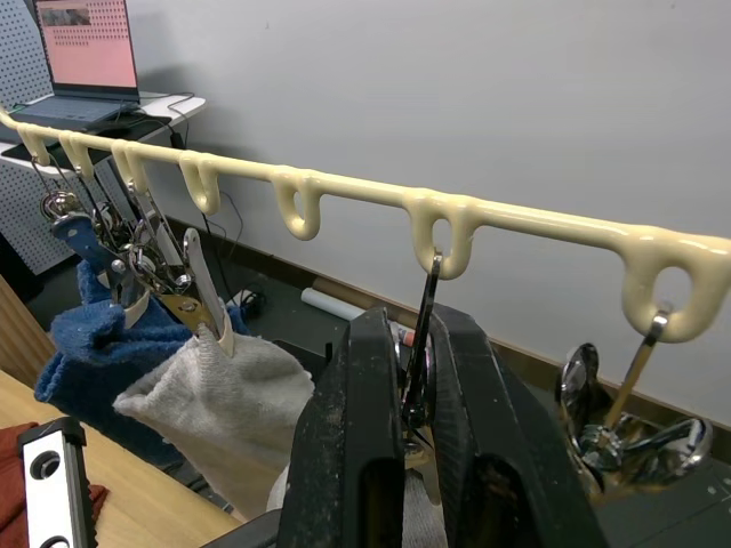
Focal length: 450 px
Along the camera's optical axis, how much farther is the point at (459, 21) than the point at (59, 218)?
Options: 21.4 in | 15.0 in
21.4 in
What is the depth value of the point at (125, 17)?
Options: 40.6 in | 187.8 in | 87.3 in | 18.9 in
40.6 in
How much distance separates the camera from the point at (189, 368)?
Options: 7.0 in | 3.6 in
7.0 in
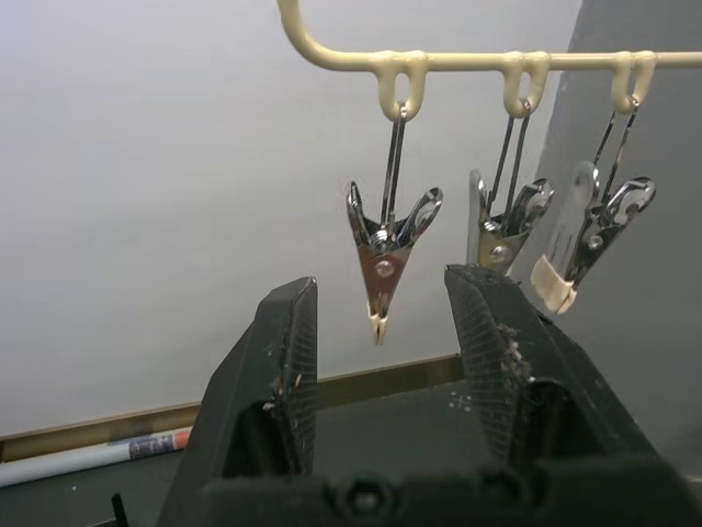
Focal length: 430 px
Along the camera's optical axis, how much farther is the point at (86, 429) than the point at (591, 384)?
Options: 16.8 in | 34.1 in
34.1 in
What is the depth value of the point at (512, 440)?
Options: 1.5 in | 2.7 in
2.7 in
How much distance separates the camera from the point at (296, 327)?
Options: 13.1 in | 6.4 in | 1.5 in | 3.1 in
3.1 in
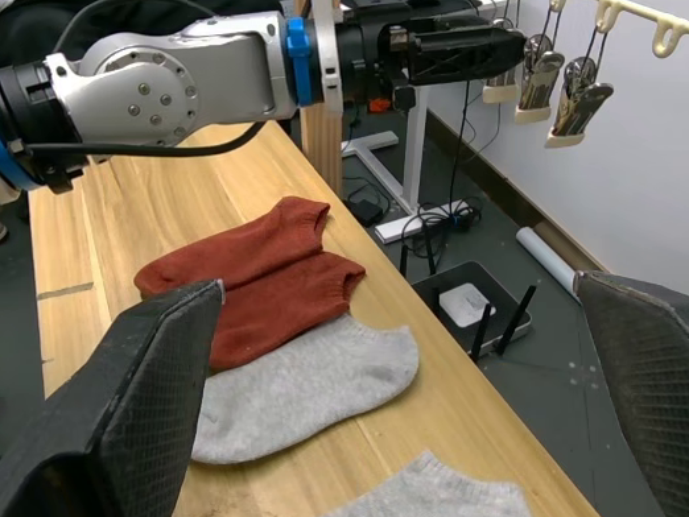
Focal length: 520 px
Along the camera's optical axis, how much farther is the point at (395, 318) than the point at (411, 82)?
Options: 11.3 in | 5.2 in | 2.4 in
5.2 in
What is the depth value of the point at (256, 446)?
Options: 7.0 in | 13.6 in
13.6 in
How much distance separates the camera from the point at (496, 447)?
Options: 13.8 in | 23.3 in
13.8 in
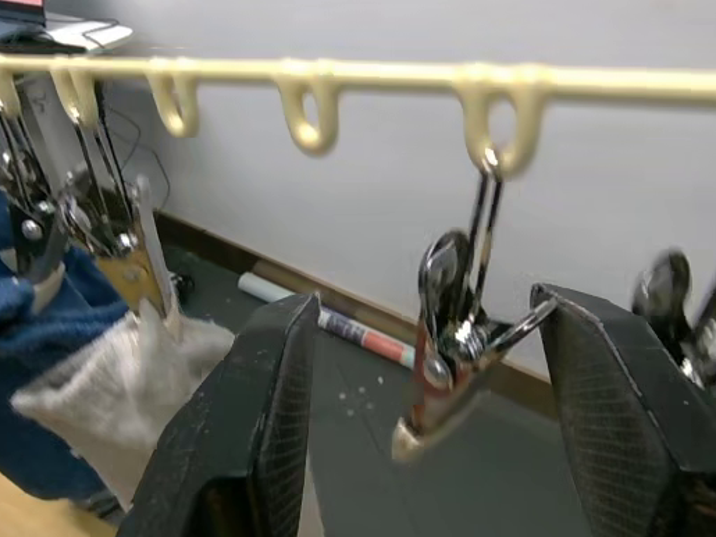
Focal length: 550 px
Along the camera's optical axis, how much farther is the point at (125, 406) than the point at (152, 71)?
Options: 1.1 in | 2.5 in | 5.3 in
2.5 in
What is the depth value of the point at (184, 412)?
Options: 5.0 in | 0.8 in | 1.5 in | 2.8 in
2.8 in
How much distance separates the camera from the point at (182, 67)?
Options: 4.4 in | 2.6 in | 0.9 in | 1.5 in
4.4 in
